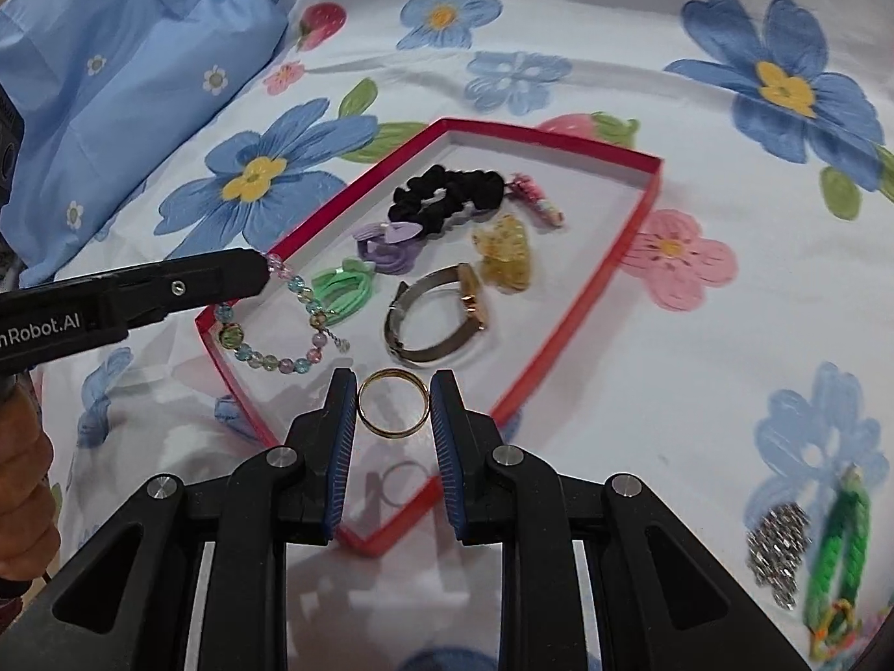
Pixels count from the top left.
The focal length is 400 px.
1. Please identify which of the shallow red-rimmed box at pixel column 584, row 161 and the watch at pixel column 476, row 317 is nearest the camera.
The watch
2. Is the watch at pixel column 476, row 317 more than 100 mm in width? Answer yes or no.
No
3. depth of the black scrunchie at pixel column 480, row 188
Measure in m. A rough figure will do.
Roughly 0.27 m
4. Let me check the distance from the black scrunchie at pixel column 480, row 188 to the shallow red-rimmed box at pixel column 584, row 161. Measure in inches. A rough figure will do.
Roughly 3 in
